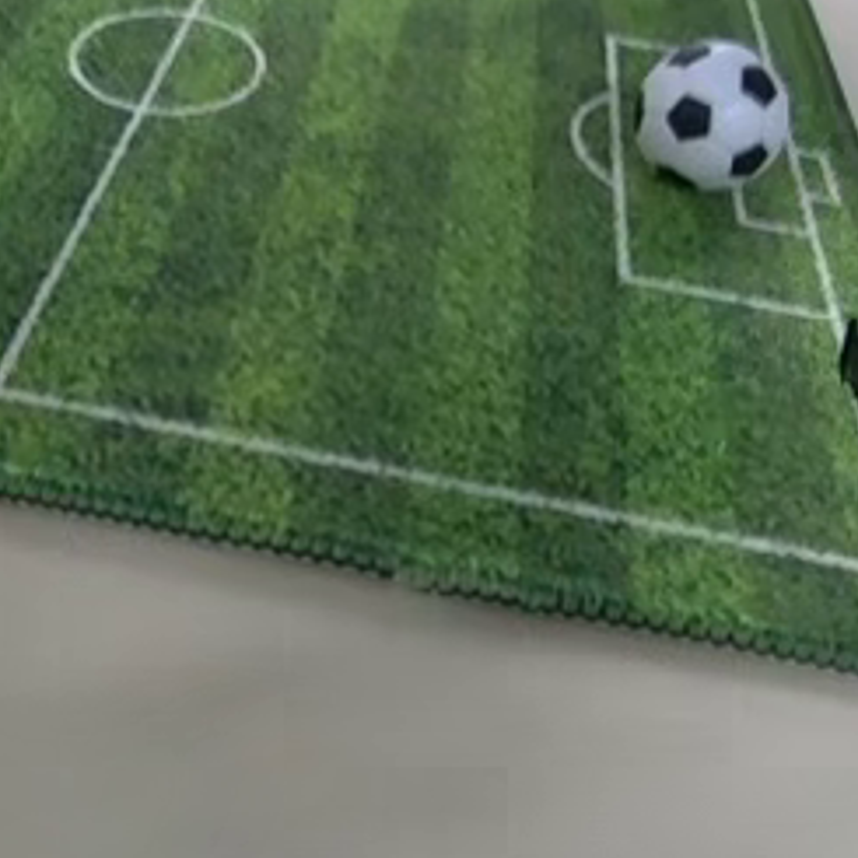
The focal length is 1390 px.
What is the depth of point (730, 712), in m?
0.14
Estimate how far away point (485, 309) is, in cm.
19.1
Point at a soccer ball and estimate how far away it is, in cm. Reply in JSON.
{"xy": [716, 106], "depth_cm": 20.9}
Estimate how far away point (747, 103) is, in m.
0.21
